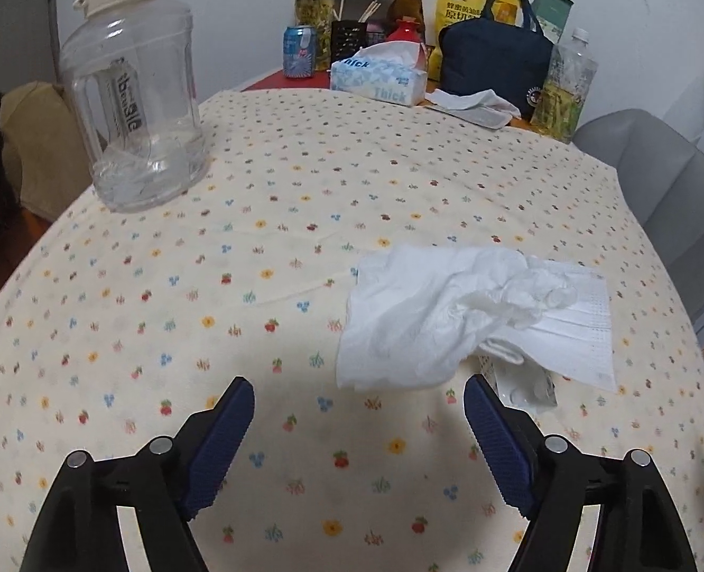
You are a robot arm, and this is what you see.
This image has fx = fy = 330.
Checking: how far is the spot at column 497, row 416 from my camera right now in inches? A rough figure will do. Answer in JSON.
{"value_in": 3}

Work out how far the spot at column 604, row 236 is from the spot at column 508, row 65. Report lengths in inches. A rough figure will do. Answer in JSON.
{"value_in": 16}

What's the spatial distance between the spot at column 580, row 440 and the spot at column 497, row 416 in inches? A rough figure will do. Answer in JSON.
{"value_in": 4}

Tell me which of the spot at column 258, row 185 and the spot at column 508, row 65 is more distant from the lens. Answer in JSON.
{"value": "spot at column 508, row 65"}

